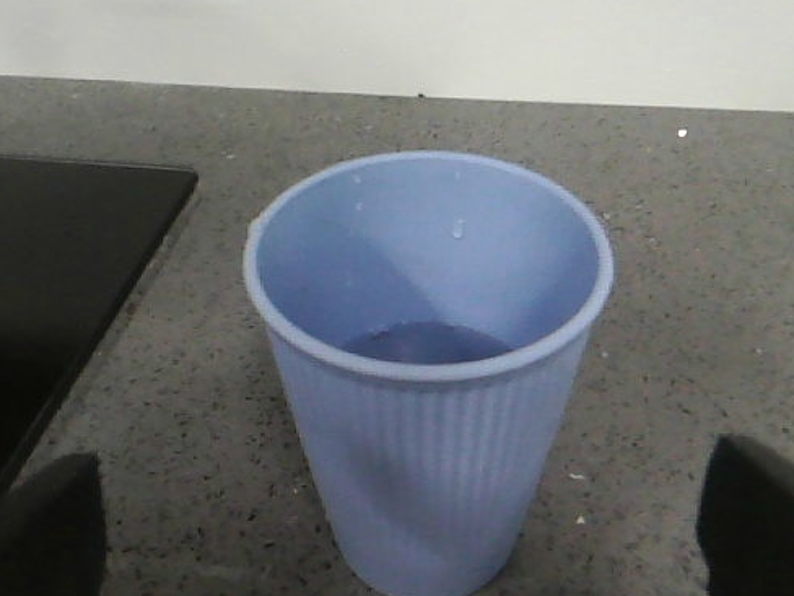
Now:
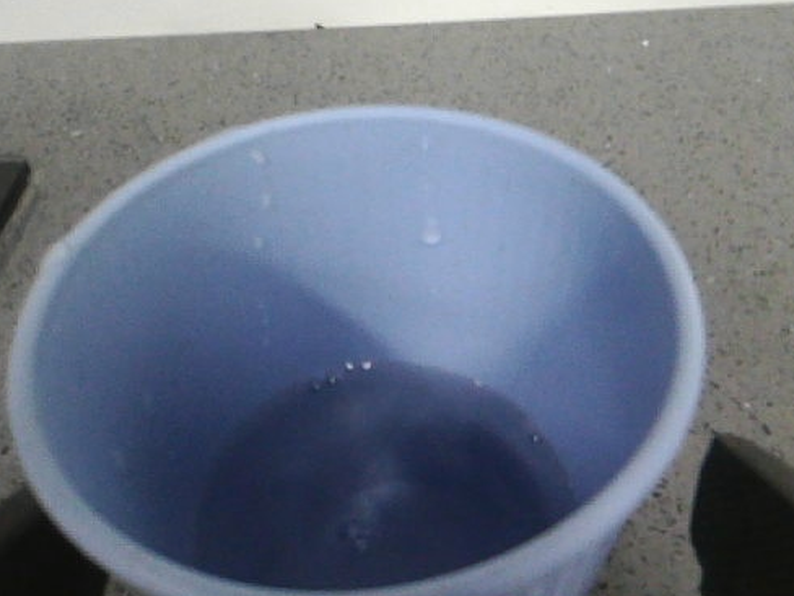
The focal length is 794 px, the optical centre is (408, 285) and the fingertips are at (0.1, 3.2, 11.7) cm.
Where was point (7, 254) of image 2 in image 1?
[178, 235]
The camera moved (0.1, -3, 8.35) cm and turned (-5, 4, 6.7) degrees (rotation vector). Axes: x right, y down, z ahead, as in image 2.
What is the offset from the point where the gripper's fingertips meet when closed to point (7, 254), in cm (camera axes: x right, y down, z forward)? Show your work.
In image 1: (178, 235)
Lens distortion: small
Corrected for the turn = (178, 235) rotated by (5, -4, -6.7) degrees = (106, 194)
Parallax in x = 106 - 7 = 99 px
Pixels from centre = 106 - 408 = -302 px
Depth = (focal length × move right - pixels from centre × move ahead) / parallax = (794 × 0.1 - (-302) × 8.35) / 99 = (79.4 - (-2521.7)) / 99 = 2601.1 / 99 = 26.3 cm
Right of the camera ≈ -13.1 cm
Down from the camera ≈ -1.0 cm
From the fingertips = (right, down, depth) - fingertips = (-13.1, -1.0, 26.3) - (0.1, 3.2, 11.7) = (-13.2, -4.2, 14.6) cm
Between the fingers? no
